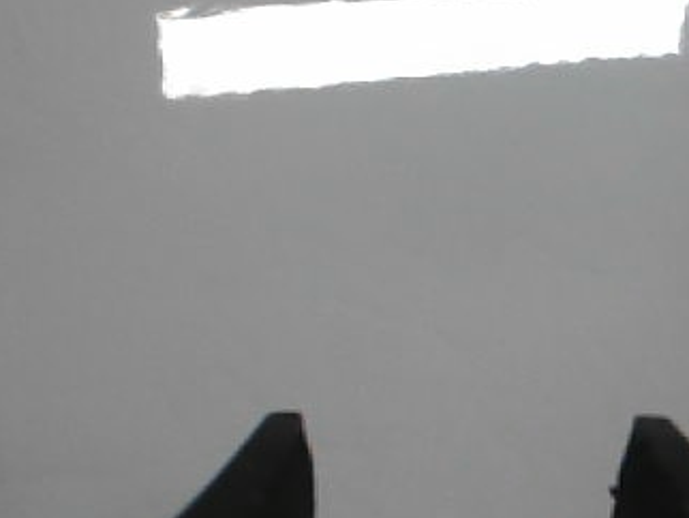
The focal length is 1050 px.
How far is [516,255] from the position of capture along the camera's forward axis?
258 mm

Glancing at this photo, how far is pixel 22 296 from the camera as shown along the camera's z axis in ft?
0.77

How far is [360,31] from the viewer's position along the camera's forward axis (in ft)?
0.87

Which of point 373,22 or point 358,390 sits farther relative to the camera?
point 373,22

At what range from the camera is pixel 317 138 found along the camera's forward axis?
0.26 metres

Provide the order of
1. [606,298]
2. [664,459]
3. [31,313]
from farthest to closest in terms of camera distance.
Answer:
[606,298]
[31,313]
[664,459]

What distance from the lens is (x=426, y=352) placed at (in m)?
0.25

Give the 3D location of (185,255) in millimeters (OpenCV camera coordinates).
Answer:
(-35, -1, 244)

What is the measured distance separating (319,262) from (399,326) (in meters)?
0.02

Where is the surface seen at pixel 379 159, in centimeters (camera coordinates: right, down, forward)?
(0.9, -2.4, 25.8)

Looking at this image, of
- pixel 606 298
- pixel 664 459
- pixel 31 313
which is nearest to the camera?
pixel 664 459

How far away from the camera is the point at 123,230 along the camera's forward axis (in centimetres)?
24.3

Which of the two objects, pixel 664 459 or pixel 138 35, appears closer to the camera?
pixel 664 459

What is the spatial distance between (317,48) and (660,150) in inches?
3.71

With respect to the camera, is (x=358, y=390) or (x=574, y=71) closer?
(x=358, y=390)

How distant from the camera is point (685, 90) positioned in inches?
10.97

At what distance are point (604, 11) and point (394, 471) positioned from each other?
13.6 centimetres

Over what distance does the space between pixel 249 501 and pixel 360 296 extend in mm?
156

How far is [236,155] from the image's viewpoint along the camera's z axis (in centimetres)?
25.2

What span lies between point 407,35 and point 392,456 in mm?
105

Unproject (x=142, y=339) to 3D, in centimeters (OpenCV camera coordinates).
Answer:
(-4.3, 1.7, 23.8)

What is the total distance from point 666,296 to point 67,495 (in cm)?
14.6

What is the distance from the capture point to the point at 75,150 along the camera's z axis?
24.6cm
